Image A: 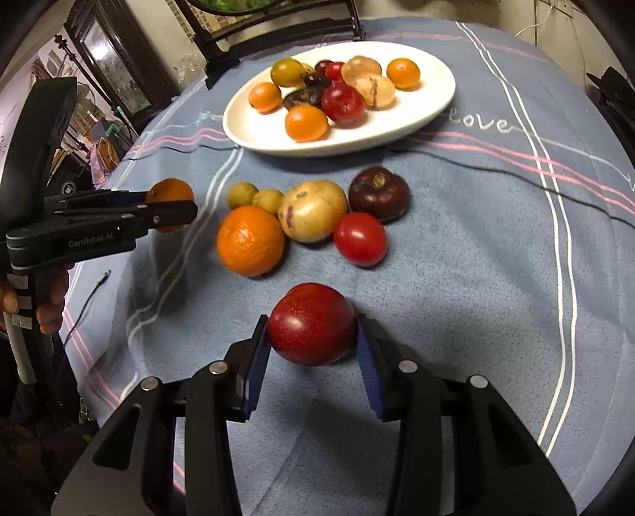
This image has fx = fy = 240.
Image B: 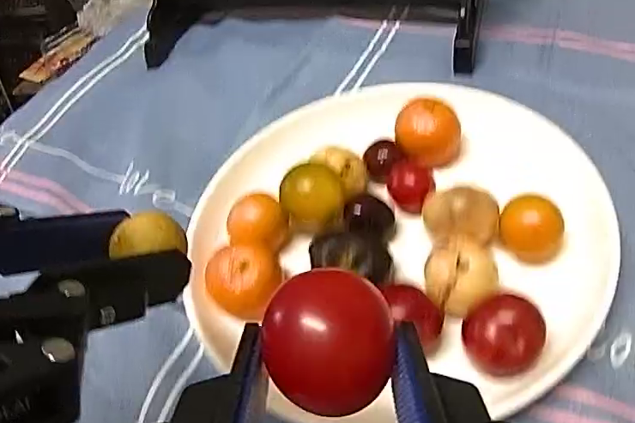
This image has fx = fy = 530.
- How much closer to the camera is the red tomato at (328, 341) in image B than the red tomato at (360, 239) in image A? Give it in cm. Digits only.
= 2.7
